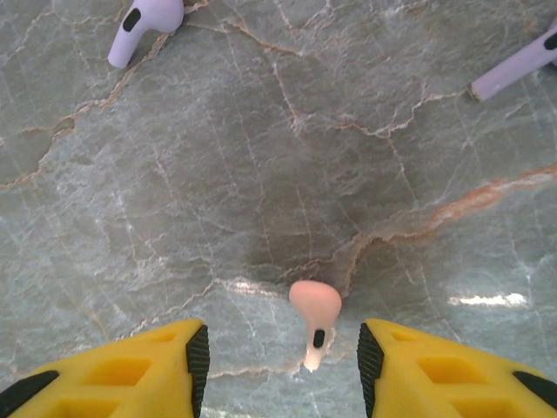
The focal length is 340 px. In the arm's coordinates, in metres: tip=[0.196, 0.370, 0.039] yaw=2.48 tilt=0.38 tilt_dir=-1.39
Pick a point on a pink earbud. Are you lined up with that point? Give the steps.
Pink earbud: at (313, 318)
Going straight down, the gripper lands at: (295, 310)
Offset right in the picture ≈ 0.006 m
Offset up in the picture ≈ -0.001 m
Picture right, in the arm's axes = (cos(yaw), sin(yaw)) = (cos(2.48), sin(2.48)) = (-0.789, 0.614)
Picture up, in the arm's axes = (-sin(yaw), cos(yaw)) = (-0.614, -0.789)
Move = offset right · picture right + offset up · picture up = 0.006 · (-0.789, 0.614) + (-0.001) · (-0.614, -0.789) = (-0.004, 0.004) m
Goal = tip + move = (0.196, 0.370) + (-0.004, 0.004) = (0.192, 0.374) m
Distance to move = √((-0.004)² + 0.004²) = 0.006 m
Lined up (within 0.02 m)? 0.006 < 0.02, so yes
